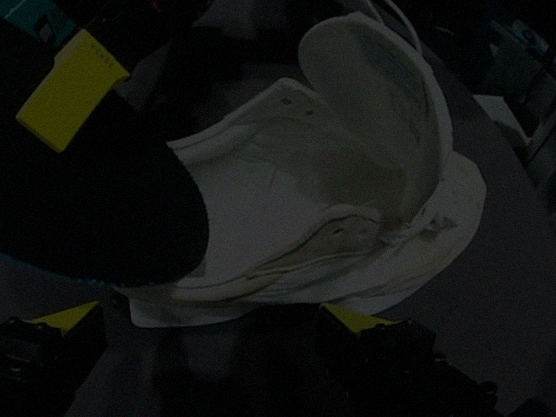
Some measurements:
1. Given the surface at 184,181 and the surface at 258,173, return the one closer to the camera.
surface at 184,181
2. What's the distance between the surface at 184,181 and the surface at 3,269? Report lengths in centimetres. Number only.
21.9
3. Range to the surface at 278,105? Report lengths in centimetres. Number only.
14.2
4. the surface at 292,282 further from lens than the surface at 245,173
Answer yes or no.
No
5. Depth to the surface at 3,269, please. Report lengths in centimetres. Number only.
17.5
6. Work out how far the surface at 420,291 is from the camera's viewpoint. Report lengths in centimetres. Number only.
20.5
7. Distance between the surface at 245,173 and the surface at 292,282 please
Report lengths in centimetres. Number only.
7.9
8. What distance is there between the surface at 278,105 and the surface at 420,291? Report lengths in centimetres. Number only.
17.2
